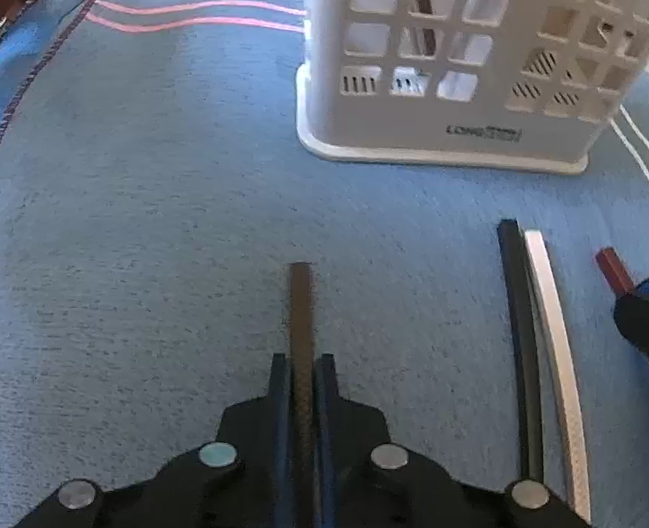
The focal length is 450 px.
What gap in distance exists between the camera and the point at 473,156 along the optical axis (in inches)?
6.71

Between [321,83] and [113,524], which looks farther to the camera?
[321,83]

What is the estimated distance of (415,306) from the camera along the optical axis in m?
0.139

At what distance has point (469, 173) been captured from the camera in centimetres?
17.0

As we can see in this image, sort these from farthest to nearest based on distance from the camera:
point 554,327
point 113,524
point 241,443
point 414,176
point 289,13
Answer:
point 289,13 → point 414,176 → point 554,327 → point 241,443 → point 113,524

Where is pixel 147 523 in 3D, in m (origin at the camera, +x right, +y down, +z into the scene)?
(-0.027, 0.041, 0.059)

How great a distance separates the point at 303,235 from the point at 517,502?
105 millimetres

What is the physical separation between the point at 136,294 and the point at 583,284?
15.3 cm

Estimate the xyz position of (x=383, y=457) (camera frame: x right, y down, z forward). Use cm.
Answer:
(1.1, 3.6, 7.8)

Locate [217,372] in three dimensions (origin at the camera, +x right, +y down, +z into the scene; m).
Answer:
(-0.030, 0.030, 0.122)

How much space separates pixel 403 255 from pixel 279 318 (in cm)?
4.6

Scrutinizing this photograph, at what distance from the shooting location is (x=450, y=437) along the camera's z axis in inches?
4.67

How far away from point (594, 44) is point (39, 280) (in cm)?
19.8

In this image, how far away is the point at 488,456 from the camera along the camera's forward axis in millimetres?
116

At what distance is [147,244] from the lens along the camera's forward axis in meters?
0.138

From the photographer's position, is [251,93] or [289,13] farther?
[289,13]

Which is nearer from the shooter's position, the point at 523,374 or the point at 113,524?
the point at 113,524

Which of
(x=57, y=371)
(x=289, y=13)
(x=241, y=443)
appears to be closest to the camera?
(x=241, y=443)

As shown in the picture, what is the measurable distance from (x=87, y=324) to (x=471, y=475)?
0.119m

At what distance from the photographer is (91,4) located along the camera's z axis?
0.175 meters

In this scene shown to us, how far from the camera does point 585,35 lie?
0.388 ft

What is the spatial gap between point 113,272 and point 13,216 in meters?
0.042

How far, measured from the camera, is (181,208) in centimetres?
14.7
